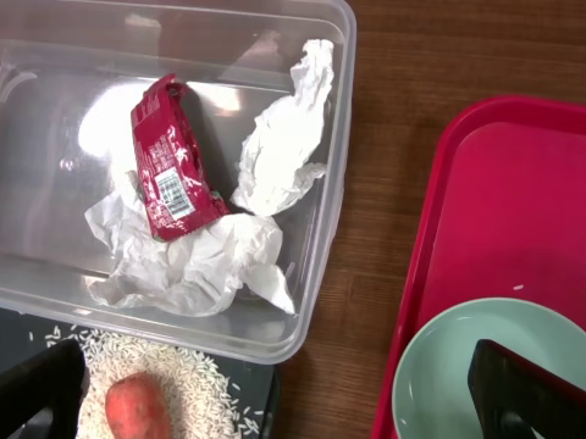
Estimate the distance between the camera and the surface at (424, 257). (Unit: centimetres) 26.8
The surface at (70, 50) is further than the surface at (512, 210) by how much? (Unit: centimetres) 4.5
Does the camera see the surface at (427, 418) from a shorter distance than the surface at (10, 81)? yes
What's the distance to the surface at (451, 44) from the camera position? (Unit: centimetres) 29.5
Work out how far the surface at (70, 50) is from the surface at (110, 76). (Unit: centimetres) 4.0
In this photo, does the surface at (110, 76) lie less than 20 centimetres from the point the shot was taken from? no
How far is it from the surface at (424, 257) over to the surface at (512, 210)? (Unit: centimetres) 6.9
